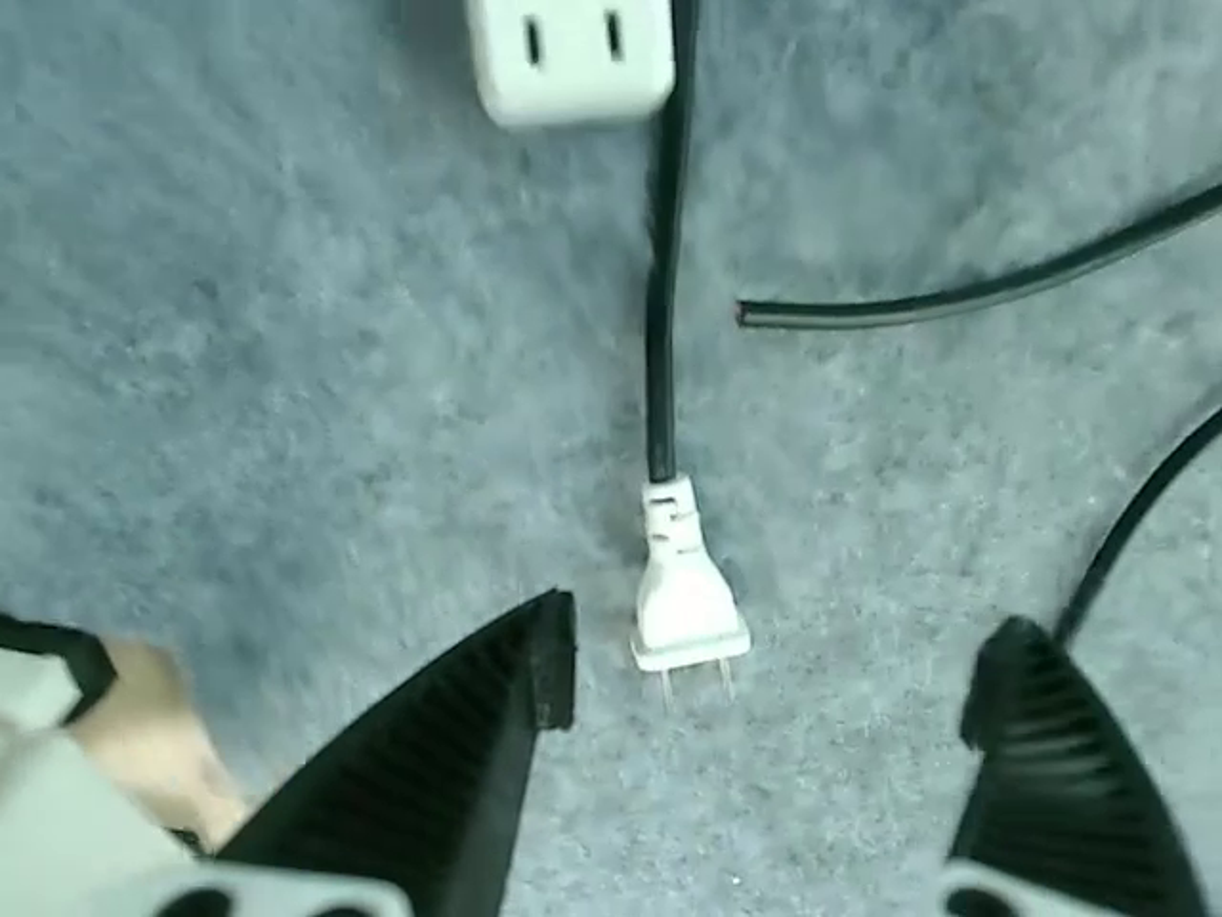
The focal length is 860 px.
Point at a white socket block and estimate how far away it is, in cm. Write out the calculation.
Pixel: (558, 62)
Endpoints: (474, 63), (673, 63)
Apparent size = 673 - 474 = 199 px
Physical size ~ 2.8 cm
Depth = focal length * physical size / apparent size = 860 * 2.8 / 199 = 12.1 cm
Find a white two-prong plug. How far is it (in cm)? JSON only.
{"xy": [690, 621], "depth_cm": 17.4}
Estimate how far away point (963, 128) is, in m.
0.157
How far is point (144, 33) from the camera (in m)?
0.133
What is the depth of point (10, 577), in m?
0.158
